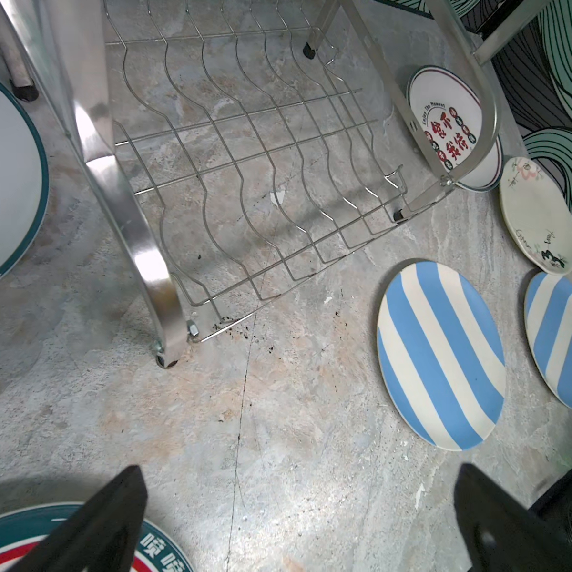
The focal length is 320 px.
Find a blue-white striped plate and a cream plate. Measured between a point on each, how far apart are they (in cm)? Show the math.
Blue-white striped plate: at (438, 338), depth: about 38.6 cm
Cream plate: at (536, 215), depth: about 54.8 cm
Difference in the image plane: about 29.5 cm
Depth difference = 54.8 - 38.6 = 16.2 cm
Straight-line distance = sqrt(difference in the image plane^2 + depth difference^2) = sqrt(29.5^2 + 16.2^2) = 33.7 cm
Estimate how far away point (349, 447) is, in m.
0.301
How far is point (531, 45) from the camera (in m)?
0.637
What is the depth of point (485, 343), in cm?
42.1
